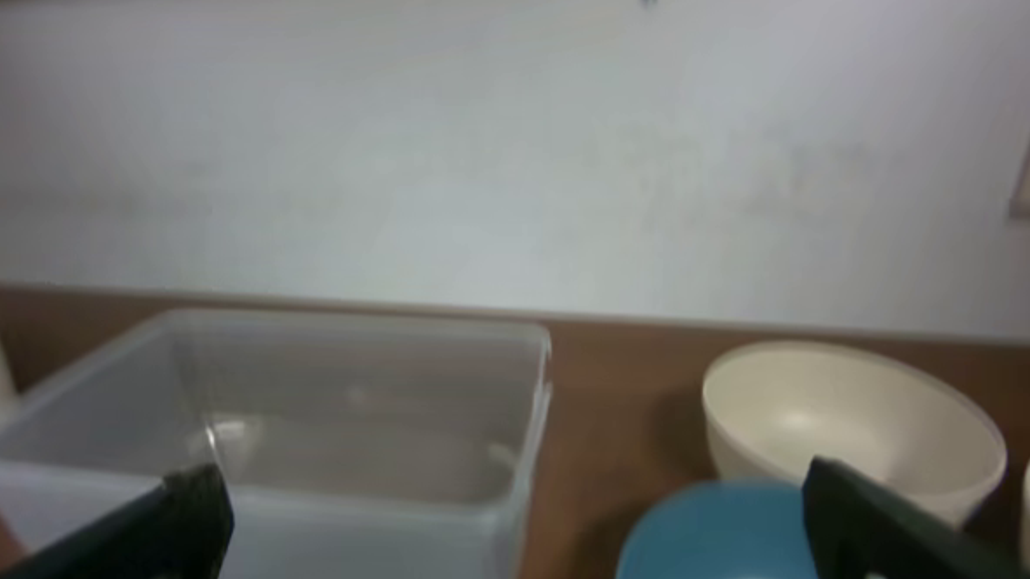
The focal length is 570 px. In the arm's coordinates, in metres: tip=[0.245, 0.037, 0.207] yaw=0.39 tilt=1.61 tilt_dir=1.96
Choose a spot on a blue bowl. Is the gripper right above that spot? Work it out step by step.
Blue bowl: pixel (714, 548)
Spot straight below the gripper: below the image
Offset right in the image ≈ 0.106 m
Offset up in the image ≈ 0.152 m
Image right, in the arm's axes = (cos(yaw), sin(yaw)) = (cos(0.39), sin(0.39)) = (0.925, 0.380)
Image up, in the arm's axes = (-sin(yaw), cos(yaw)) = (-0.380, 0.925)
Move = offset right × image right + offset up × image up = 0.106 × (0.925, 0.380) + 0.152 × (-0.380, 0.925) = (0.040, 0.181) m
Target = tip + move = (0.245, 0.037) + (0.040, 0.181) = (0.285, 0.218) m
Distance to move = √(0.040² + 0.181²) = 0.185 m
Lined up (within 0.02 m)? 0.185 ≥ 0.02, so no
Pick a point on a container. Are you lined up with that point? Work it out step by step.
Container: pixel (804, 400)
Spot straight below the gripper: below the image
Offset right in the image ≈ 0.225 m
Offset up in the image ≈ 0.297 m
Image right, in the arm's axes = (cos(yaw), sin(yaw)) = (cos(0.39), sin(0.39)) = (0.925, 0.380)
Image up, in the arm's axes = (-sin(yaw), cos(yaw)) = (-0.380, 0.925)
Move = offset right × image right + offset up × image up = 0.225 × (0.925, 0.380) + 0.297 × (-0.380, 0.925) = (0.095, 0.360) m
Target = tip + move = (0.245, 0.037) + (0.095, 0.360) = (0.340, 0.397) m
Distance to move = √(0.095² + 0.360²) = 0.372 m
Lined up (within 0.02 m)? 0.372 ≥ 0.02, so no
